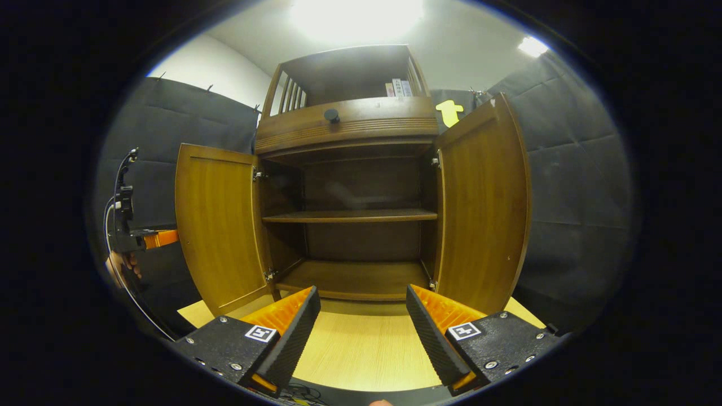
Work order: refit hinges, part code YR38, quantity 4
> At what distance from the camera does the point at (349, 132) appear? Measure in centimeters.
around 45.1cm
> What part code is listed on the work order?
YR38
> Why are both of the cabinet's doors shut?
They aren't shut; both doors are swung wide open.
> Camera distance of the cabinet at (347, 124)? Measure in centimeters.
around 45.1cm
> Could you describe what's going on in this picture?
A wooden cabinet stands on a light wood surface, with its two doors open to show empty shelves, and a drawer and an open compartment above. Two black and orange gripper jaws reach in from the bottom of the view. Dark sheeting hangs around the area, and a bright light shines overhead.
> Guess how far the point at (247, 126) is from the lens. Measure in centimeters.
around 125.1cm
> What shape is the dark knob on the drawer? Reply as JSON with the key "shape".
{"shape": "round"}
